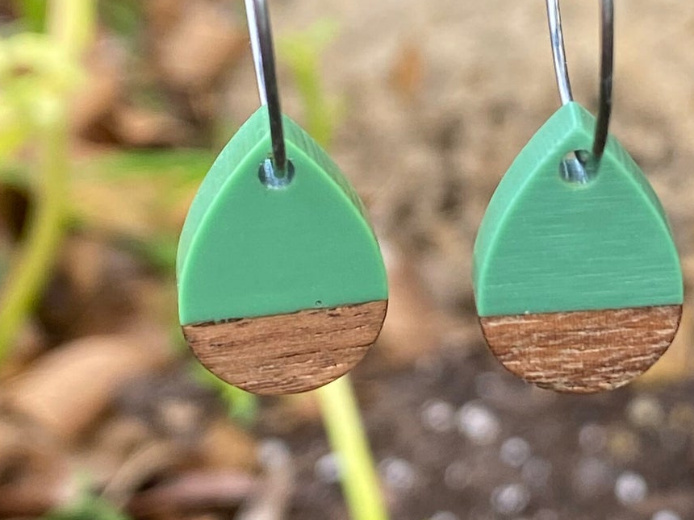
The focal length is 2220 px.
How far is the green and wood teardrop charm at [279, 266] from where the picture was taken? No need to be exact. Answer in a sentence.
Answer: That's 13 centimeters.
